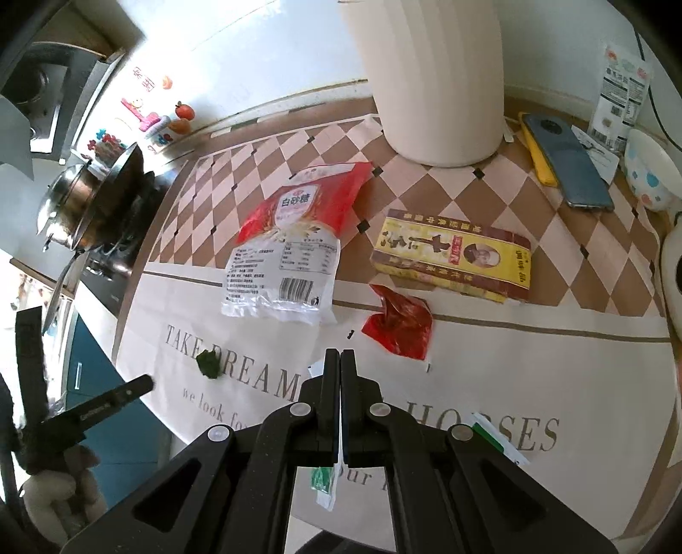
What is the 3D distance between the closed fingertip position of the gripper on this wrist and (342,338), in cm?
10.6

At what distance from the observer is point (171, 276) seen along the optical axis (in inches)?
14.81

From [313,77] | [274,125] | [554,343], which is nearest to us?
[554,343]

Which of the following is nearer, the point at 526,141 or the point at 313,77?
the point at 526,141

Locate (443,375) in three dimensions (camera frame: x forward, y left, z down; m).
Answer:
(0.191, -0.084, 0.069)

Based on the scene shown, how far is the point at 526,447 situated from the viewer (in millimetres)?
140

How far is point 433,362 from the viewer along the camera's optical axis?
0.20 m

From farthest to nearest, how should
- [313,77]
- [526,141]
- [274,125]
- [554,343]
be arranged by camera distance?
[274,125]
[313,77]
[526,141]
[554,343]

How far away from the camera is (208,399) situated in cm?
26.5

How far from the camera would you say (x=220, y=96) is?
1.286ft

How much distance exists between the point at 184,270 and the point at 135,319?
0.534 ft

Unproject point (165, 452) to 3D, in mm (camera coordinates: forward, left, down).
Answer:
(1136, 1061, 1010)

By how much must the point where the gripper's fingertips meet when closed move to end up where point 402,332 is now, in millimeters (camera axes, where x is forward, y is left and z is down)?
(83, -53, -1)

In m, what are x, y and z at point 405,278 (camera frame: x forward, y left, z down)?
(0.229, -0.060, -0.010)

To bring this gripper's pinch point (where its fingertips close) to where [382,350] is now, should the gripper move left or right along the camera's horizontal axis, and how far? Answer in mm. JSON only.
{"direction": "right", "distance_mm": 37}

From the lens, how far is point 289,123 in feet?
1.30

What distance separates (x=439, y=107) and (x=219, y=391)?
0.37 meters

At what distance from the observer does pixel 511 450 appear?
144mm

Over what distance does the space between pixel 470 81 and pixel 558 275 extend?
0.625 feet

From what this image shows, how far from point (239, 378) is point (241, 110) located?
1.664ft

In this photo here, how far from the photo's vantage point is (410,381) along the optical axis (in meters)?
0.20

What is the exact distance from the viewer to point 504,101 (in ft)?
0.83

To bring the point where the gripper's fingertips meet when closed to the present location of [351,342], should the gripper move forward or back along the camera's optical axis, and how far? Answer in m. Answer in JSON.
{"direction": "forward", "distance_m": 0.101}

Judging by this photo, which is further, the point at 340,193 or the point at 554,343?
the point at 340,193

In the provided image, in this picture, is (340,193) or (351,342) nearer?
(351,342)

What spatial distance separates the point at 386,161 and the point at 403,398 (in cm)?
26.3

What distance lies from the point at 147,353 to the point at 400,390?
38.9 cm
